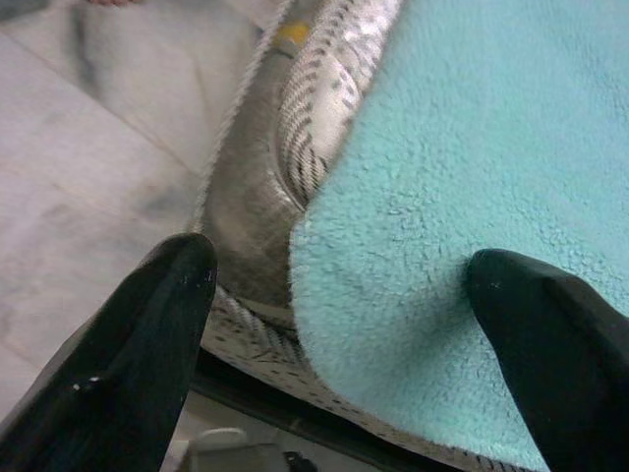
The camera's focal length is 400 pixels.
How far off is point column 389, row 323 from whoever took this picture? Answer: approx. 10.1 centimetres
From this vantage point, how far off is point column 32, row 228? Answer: approx. 49.8 centimetres
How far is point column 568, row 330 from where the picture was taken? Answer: approx. 6.6 centimetres
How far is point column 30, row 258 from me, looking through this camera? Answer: approx. 48.7 centimetres
